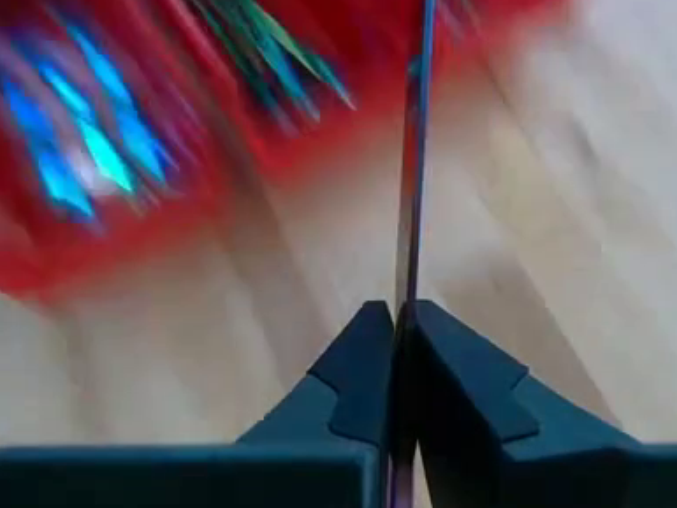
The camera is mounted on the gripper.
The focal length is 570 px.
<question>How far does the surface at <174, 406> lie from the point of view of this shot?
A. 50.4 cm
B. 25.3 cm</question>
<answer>B. 25.3 cm</answer>
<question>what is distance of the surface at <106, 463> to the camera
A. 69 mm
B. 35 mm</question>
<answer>B. 35 mm</answer>
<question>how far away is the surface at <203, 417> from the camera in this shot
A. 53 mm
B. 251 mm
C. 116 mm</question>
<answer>B. 251 mm</answer>
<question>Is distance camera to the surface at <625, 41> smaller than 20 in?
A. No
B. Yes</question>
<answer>B. Yes</answer>
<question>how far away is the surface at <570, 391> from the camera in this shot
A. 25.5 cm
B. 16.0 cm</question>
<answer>A. 25.5 cm</answer>
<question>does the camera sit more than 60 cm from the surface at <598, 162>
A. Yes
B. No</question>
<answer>B. No</answer>
